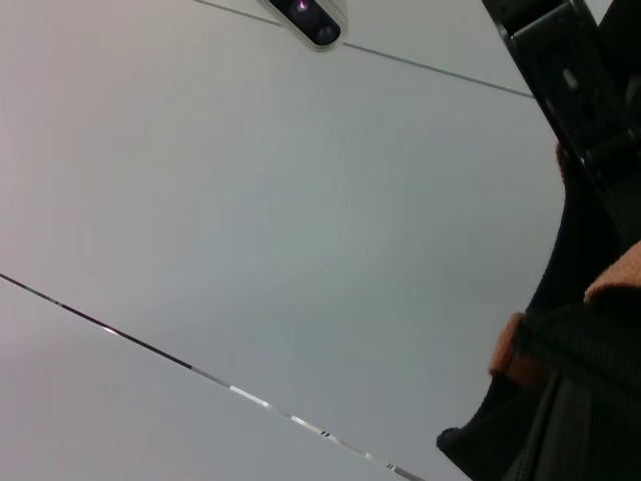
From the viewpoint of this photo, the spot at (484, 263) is 60.4cm away.
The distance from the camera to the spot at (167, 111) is 73.1cm.
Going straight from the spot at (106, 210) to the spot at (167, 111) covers 14.0cm.
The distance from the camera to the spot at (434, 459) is 54.5cm.
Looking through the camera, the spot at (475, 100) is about 67.5cm away.
